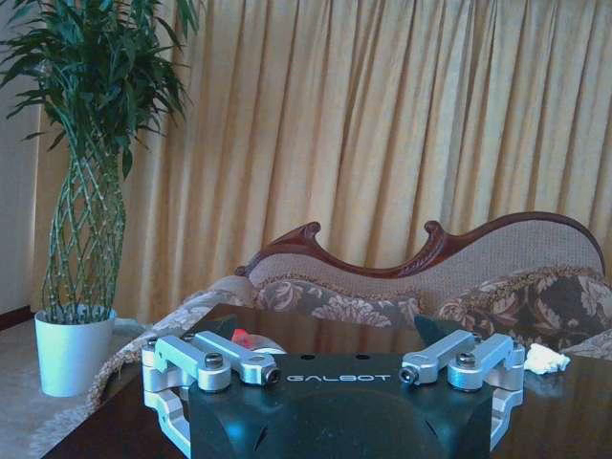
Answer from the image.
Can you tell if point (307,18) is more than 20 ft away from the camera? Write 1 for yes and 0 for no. 0
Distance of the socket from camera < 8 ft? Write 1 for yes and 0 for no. This image doesn't seem to have a socket in it.
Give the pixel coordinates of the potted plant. (81,191)
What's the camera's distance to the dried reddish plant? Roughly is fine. I'd need a view that shows the dried reddish plant, and this one doesn't.
